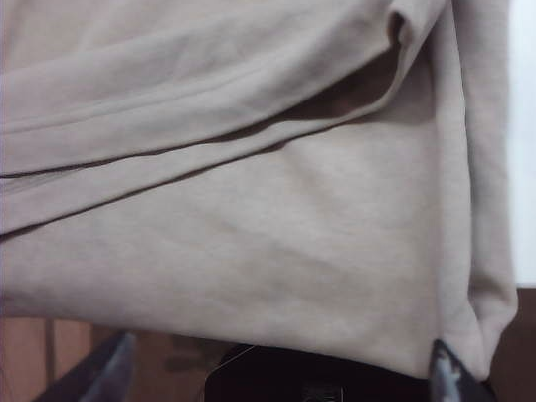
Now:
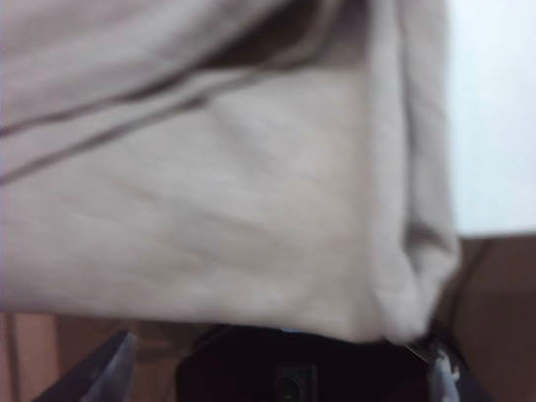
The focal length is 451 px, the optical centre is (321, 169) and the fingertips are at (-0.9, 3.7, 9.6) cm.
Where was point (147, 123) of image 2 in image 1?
[231, 164]
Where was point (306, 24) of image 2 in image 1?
[381, 86]
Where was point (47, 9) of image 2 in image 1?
[143, 58]
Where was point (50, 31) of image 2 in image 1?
[146, 78]
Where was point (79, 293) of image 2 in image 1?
[163, 311]
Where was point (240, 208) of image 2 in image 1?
[313, 246]
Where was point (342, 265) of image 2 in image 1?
[408, 306]
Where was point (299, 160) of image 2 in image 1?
[370, 205]
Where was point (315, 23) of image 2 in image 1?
[389, 86]
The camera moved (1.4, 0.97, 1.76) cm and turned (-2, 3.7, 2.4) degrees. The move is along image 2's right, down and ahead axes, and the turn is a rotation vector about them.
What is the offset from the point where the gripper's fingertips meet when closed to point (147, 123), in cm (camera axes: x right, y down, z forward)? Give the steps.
In image 1: (231, 164)
Lens distortion: small
With the camera's turn undone = (231, 164) rotated by (2, -3.7, -2.4) degrees = (200, 152)
Shift in x = 200 - 147 = 53 px
Pixels from centre = 200 - 321 = -121 px
Depth = (focal length · move right - pixels from centre · move ahead) / shift = (451 · 1.4 - (-121) · 1.76) / 53 = (631.4 - (-212.96)) / 53 = 844.36 / 53 = 15.9 cm
Right of the camera = (x - centre x) · depth / focal length = (147 - 321) · 15.9 / 451 = -6.1 cm
Down from the camera = (y - centre y) · depth / focal length = (123 - 169) · 15.9 / 451 = -1.6 cm
From the fingertips = (right, down, depth) - fingertips = (-6.1, -1.6, 15.9) - (-0.9, 3.7, 9.6) = (-5.2, -5.3, 6.3) cm
Between the fingers? no
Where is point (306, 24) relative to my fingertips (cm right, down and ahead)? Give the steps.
In image 1: (381, 86)
Lens distortion: small
With the camera's turn undone = (381, 86) rotated by (2, -3.7, -2.4) degrees = (348, 68)
Shift in y = 68 - 24 = 44 px
Pixels from centre = 68 - 169 = -101 px
Depth = (focal length · move down - pixels from centre · move ahead) / shift = (451 · 0.97 - (-101) · 1.76) / 44 = (437.47 - (-177.76)) / 44 = 615.23 / 44 = 14.0 cm
Right of the camera = (x - centre x) · depth / focal length = (306 - 321) · 14.0 / 451 = -0.5 cm
Down from the camera = (y - centre y) · depth / focal length = (24 - 169) · 14.0 / 451 = -4.5 cm
From the fingertips = (right, down, depth) - fingertips = (-0.5, -4.5, 14.0) - (-0.9, 3.7, 9.6) = (0.4, -8.2, 4.4) cm
Between the fingers? no
